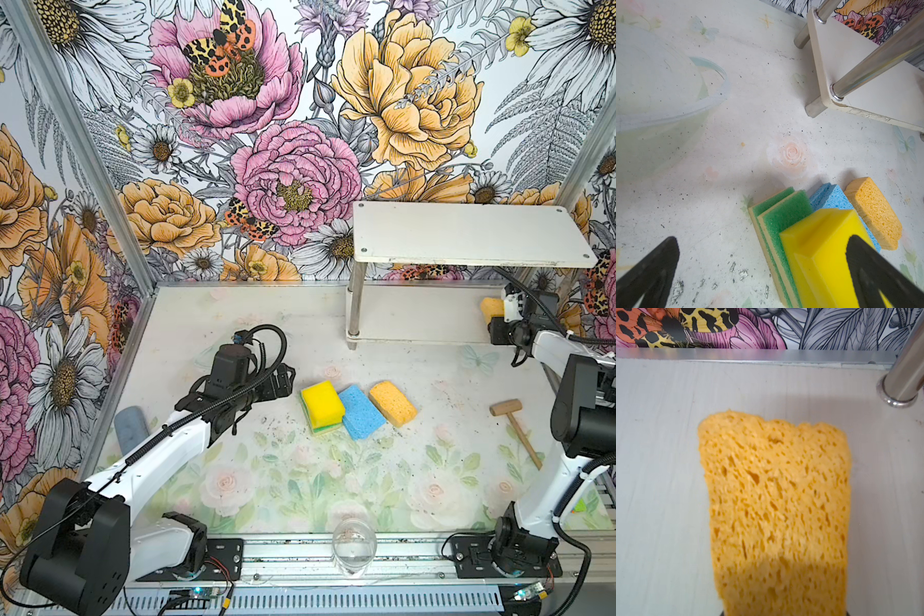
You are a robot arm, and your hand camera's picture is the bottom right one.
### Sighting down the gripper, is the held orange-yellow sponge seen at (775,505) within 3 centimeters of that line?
no

